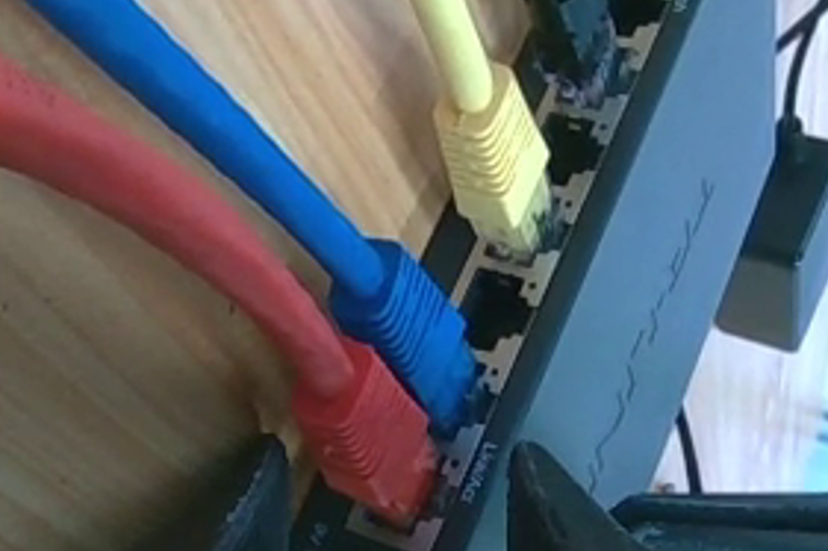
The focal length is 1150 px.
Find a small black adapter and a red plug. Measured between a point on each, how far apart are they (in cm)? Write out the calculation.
Small black adapter: pixel (788, 257), depth: about 34.3 cm
Red plug: pixel (369, 443), depth: about 13.7 cm
Difference in the image plane: about 12.4 cm
Depth difference = 34.3 - 13.7 = 20.6 cm
Distance = sqrt(difference in the image plane^2 + depth difference^2) = sqrt(12.4^2 + 20.6^2) = 24.0 cm
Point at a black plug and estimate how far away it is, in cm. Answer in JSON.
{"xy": [573, 30], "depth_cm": 16.7}
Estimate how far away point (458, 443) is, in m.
0.158
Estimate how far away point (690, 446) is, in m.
0.406
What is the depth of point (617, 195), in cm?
17.2
